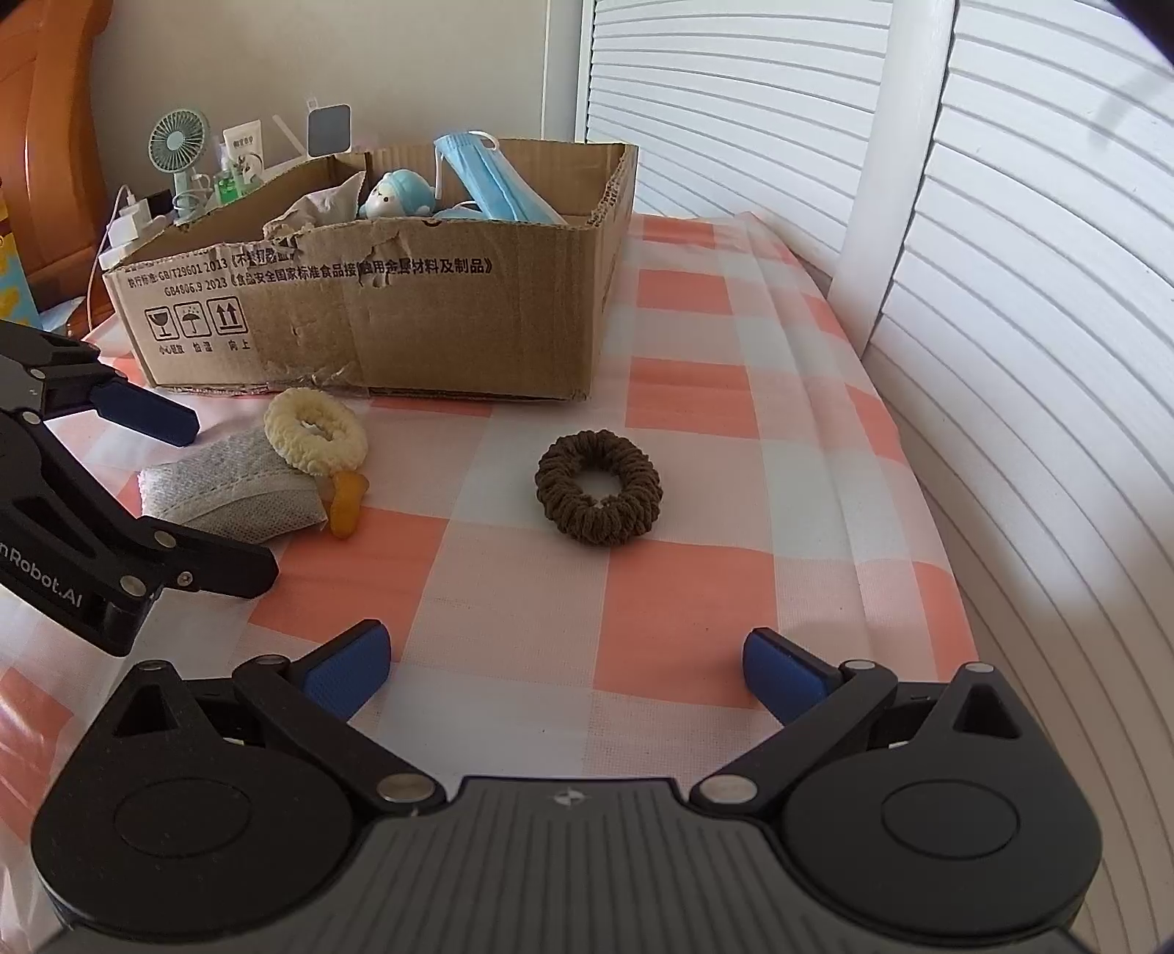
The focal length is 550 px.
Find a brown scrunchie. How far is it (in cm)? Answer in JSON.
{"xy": [609, 521], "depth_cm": 17.0}
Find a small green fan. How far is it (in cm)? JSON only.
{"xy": [177, 144], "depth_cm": 51.8}
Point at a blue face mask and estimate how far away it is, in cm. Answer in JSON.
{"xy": [503, 197], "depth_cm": 28.6}
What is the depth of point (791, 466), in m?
0.205
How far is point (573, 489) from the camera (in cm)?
17.8
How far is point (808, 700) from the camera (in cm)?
9.8
